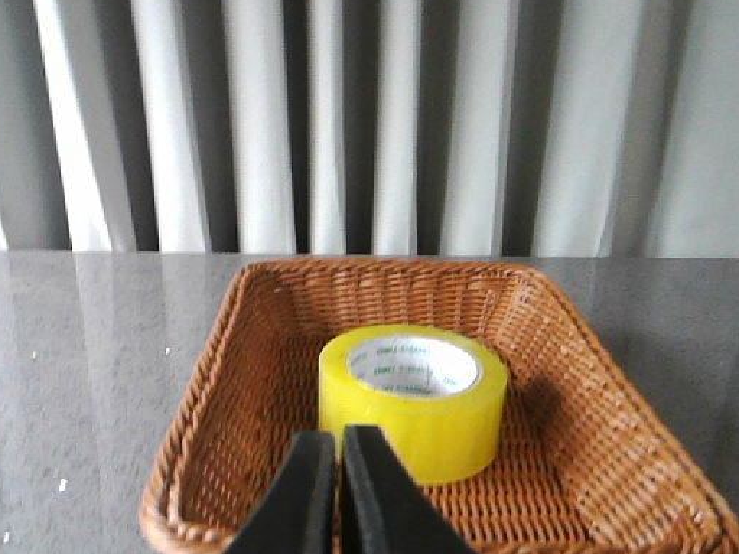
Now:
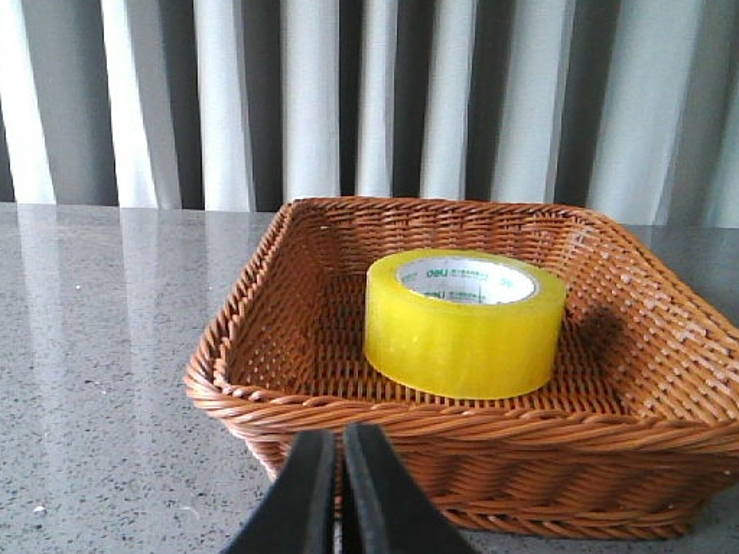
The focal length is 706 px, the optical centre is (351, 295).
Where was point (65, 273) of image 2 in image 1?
[20, 337]
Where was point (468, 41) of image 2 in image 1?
[417, 87]
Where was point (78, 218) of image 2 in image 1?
[32, 267]
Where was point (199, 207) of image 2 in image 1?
[154, 246]
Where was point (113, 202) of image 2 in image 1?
[67, 244]
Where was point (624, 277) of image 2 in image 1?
[563, 349]
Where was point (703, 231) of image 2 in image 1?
[644, 263]
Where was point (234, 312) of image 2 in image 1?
[188, 423]
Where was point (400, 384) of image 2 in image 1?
hidden
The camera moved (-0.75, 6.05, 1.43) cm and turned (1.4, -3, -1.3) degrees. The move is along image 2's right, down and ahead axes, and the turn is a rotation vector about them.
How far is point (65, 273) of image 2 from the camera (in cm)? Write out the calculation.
Same point in image 1: (20, 337)
Lens distortion: small
With the camera's turn undone = (20, 337) rotated by (-1.4, 3, 1.3) degrees = (63, 346)
Disparity in y = 346 − 273 = 73 px
Pixels from centre = 346 − 295 = 51 px
Depth = (focal length × move down − pixels from centre × move ahead) ÷ disparity = (706 × 6.05 − 51 × 1.43) ÷ 73 = (4271.3 − 72.93) ÷ 73 = 4198.37 ÷ 73 = 57.5 cm
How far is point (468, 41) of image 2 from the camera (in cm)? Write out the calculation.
Same point in image 1: (417, 87)
Lens distortion: small
With the camera's turn undone = (417, 87) rotated by (-1.4, 3, 1.3) degrees = (458, 106)
Disparity in y = 106 − 41 = 65 px
Pixels from centre = 106 − 295 = -189 px
Depth = (focal length × move down − pixels from centre × move ahead) ÷ disparity = (706 × 6.05 − (-189) × 1.43) ÷ 65 = (4271.3 − (-270.27)) ÷ 65 = 4541.57 ÷ 65 = 69.9 cm
